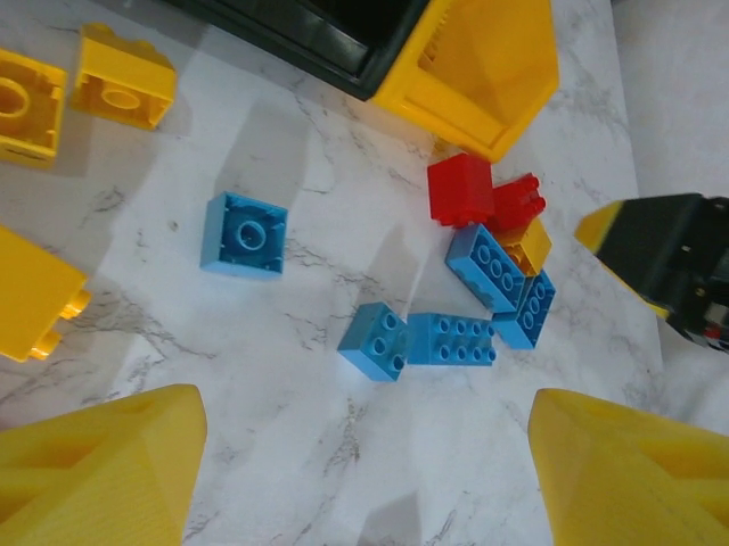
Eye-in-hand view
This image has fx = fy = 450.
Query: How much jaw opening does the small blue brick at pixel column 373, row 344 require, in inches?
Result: approx. 1.4 in
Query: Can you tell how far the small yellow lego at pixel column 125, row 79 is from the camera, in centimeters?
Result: approx. 16.1 cm
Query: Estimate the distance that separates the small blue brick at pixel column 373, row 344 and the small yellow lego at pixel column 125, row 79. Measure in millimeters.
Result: approx. 157 mm
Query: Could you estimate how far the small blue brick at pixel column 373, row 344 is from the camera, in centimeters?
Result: approx. 22.9 cm
